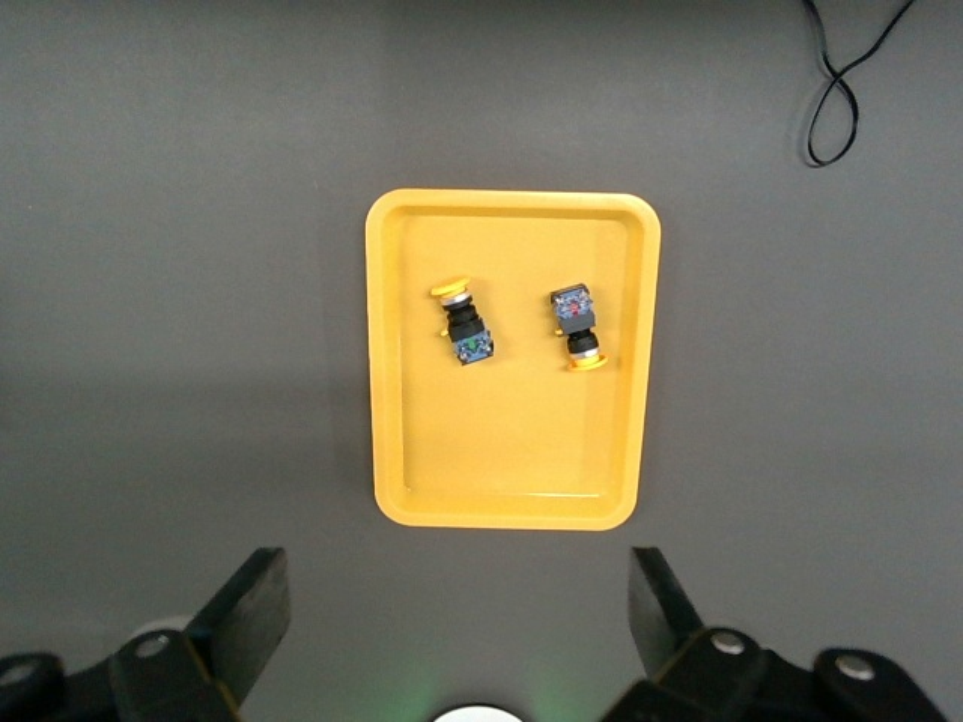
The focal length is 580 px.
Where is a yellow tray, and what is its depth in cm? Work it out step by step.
Location: (509, 439)
Endpoints: (505, 526), (514, 192)
Apparent size = sqrt((514 - 505)^2 + (526 - 192)^2) = 334 px
Physical size ≈ 33.0 cm
Distance = focal length * physical size / apparent size = 580 * 33.0 / 334 = 57.3 cm
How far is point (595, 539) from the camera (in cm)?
62.8
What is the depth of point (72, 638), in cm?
68.0
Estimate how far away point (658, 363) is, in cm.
57.6
